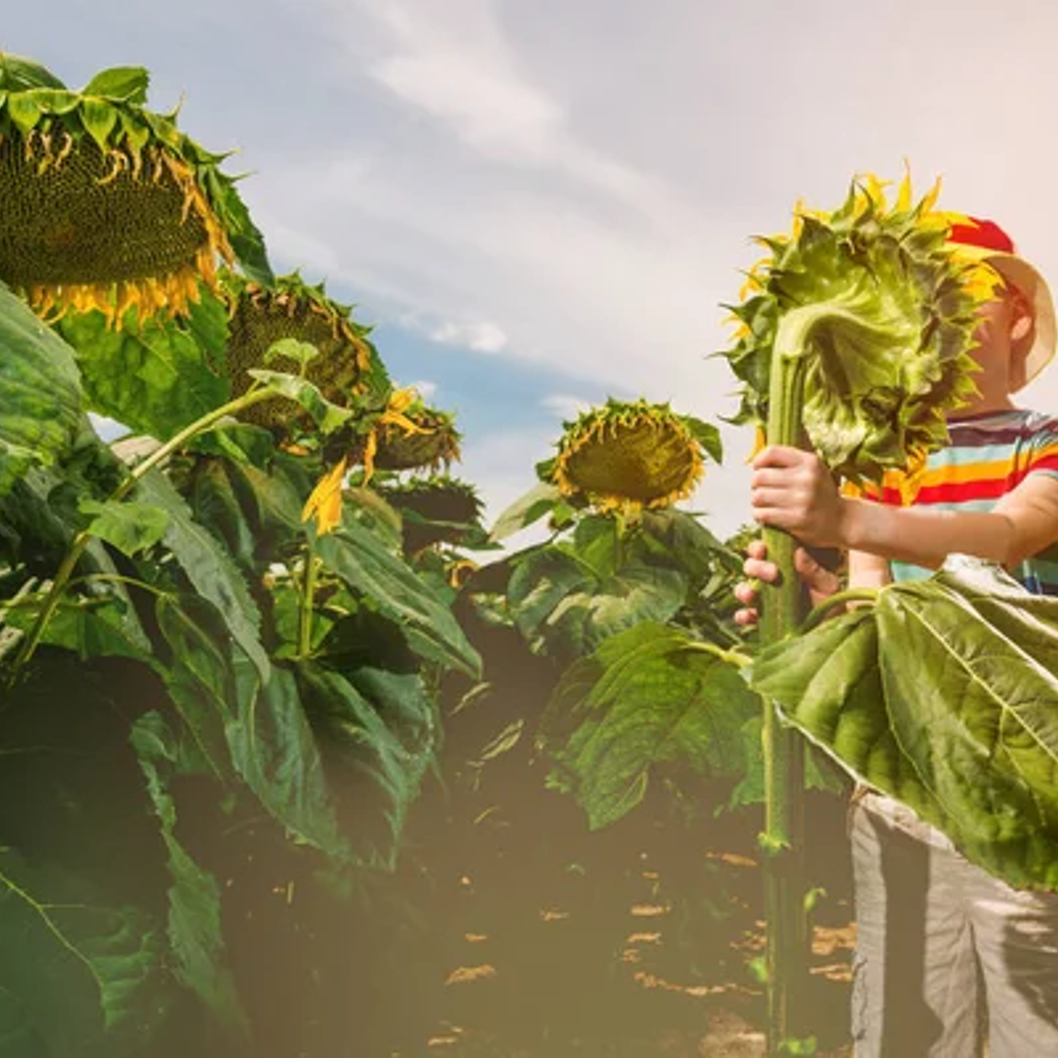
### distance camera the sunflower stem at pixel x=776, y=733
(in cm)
152

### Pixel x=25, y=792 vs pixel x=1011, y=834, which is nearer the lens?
pixel x=1011, y=834

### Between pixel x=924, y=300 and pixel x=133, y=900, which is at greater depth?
pixel x=133, y=900

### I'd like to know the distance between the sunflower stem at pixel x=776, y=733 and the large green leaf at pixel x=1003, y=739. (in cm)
23

